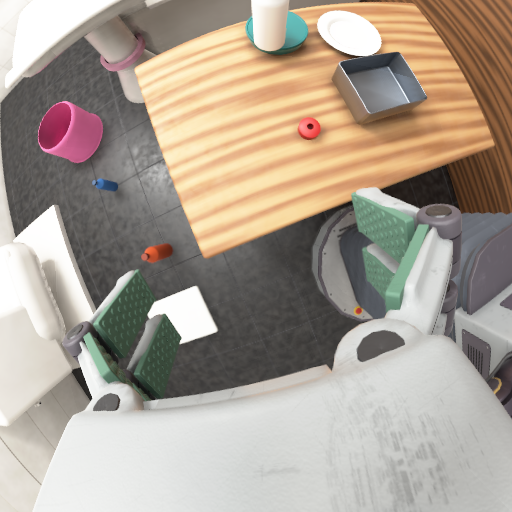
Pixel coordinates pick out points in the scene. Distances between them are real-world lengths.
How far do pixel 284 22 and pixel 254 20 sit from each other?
65 millimetres

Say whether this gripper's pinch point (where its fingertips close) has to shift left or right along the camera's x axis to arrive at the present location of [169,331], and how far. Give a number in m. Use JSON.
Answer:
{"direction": "left", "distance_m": 0.049}

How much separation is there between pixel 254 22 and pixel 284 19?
0.067 meters

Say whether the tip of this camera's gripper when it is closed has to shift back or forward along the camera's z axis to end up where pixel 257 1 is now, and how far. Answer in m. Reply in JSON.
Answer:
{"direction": "forward", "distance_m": 0.189}

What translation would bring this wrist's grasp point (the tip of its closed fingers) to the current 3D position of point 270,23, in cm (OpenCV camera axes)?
(3.0, -49.4, 24.7)

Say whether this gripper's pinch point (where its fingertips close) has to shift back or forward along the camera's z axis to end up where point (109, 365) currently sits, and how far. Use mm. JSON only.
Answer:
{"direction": "back", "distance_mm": 68}

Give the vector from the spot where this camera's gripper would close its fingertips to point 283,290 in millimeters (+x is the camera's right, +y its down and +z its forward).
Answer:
(154, 184, 1290)

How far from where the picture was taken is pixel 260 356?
1476 millimetres

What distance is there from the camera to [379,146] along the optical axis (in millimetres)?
548

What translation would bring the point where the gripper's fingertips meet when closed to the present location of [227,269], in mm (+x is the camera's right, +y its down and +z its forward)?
(-158, 65, 1283)

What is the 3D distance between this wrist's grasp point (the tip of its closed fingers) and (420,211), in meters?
0.083

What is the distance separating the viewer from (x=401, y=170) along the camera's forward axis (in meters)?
0.553

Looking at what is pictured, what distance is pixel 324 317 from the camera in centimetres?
143.4

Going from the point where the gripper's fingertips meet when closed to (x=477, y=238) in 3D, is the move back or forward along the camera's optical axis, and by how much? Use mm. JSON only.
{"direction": "forward", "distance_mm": 228}

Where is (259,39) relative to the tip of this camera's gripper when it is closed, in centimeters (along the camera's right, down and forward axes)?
(0.8, -51.2, 31.5)

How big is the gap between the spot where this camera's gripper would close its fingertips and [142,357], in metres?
0.069

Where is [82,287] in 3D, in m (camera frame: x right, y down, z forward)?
(-1.148, 0.208, 1.414)

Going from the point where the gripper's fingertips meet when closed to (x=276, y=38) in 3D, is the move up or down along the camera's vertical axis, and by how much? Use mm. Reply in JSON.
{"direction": "up", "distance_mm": 504}

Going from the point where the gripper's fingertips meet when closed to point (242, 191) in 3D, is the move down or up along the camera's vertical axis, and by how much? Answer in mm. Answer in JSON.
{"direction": "up", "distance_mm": 158}

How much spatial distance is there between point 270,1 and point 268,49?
0.164 m
